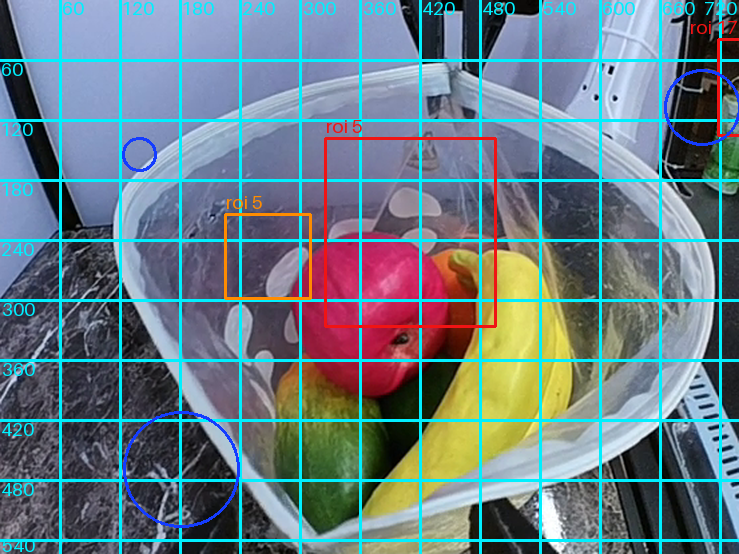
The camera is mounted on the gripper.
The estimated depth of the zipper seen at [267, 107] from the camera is 14 centimeters.
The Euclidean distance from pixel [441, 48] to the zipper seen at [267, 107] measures 7 centimeters.
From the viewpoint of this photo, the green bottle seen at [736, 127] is 50 centimeters away.
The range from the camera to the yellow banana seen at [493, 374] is 16 centimeters.
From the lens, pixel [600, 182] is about 14 centimeters away.
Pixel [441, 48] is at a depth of 16 centimeters.
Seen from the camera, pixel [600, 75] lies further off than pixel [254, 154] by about 20 centimeters.
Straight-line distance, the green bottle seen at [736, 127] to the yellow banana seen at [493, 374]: 66 centimeters.
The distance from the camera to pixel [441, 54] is 16 centimeters.
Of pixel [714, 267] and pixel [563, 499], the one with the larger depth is pixel [714, 267].
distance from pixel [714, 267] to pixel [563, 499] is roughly 36 centimeters
